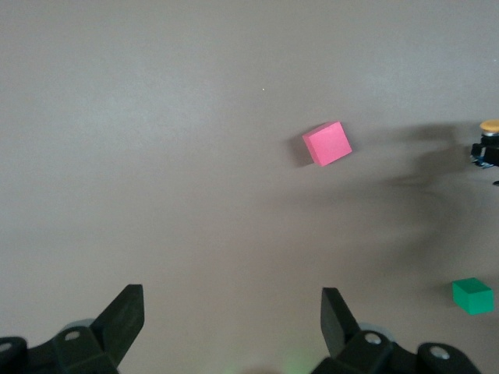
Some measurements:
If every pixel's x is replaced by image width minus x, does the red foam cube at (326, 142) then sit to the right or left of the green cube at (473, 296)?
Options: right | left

right

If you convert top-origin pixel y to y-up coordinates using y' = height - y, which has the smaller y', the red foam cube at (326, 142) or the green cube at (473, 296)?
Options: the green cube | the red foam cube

the green cube

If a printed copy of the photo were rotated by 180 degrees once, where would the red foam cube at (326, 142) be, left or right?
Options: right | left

left

